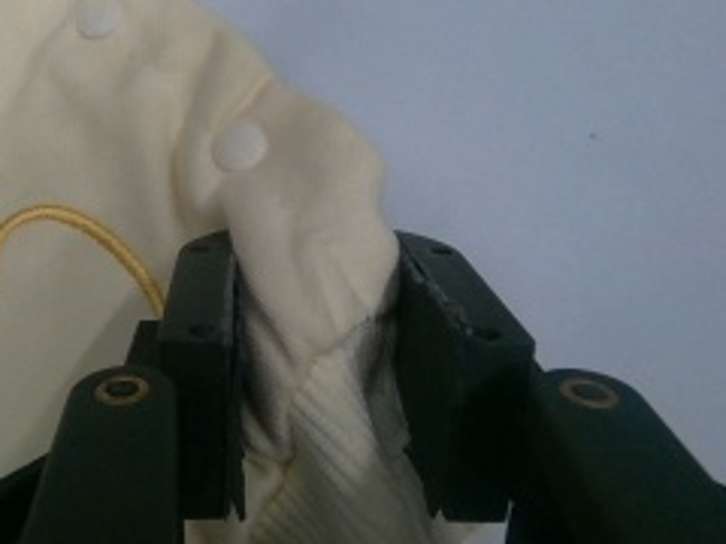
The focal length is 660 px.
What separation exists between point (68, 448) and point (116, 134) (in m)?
0.06

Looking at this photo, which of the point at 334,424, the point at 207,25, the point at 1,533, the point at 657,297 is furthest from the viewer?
the point at 657,297

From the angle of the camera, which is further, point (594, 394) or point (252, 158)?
point (252, 158)

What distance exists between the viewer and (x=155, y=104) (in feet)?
0.34

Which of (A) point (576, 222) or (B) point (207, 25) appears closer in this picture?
(B) point (207, 25)

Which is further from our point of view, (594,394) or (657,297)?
(657,297)

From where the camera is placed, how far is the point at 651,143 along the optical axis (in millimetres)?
151

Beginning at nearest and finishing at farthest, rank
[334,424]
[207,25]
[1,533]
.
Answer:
1. [1,533]
2. [334,424]
3. [207,25]

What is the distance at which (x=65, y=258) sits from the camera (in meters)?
0.10

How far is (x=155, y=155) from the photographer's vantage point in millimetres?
102

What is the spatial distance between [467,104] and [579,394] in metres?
0.09

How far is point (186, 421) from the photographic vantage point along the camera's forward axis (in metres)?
0.07

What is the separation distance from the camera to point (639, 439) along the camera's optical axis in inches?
2.63

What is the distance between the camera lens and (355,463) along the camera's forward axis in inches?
3.28

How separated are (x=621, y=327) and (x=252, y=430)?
81 millimetres

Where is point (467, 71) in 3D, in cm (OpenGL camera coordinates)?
(2.2, 4.4, -14.9)

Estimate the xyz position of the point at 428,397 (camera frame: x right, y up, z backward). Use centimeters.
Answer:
(0.8, -1.5, -8.4)

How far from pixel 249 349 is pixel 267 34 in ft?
0.27

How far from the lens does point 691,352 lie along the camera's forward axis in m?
0.14

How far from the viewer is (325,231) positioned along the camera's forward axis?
9.4 cm

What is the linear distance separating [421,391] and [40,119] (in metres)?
0.08

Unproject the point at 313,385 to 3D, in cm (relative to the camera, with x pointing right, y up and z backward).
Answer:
(-0.7, -1.5, -8.5)

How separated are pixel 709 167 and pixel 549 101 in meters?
0.04
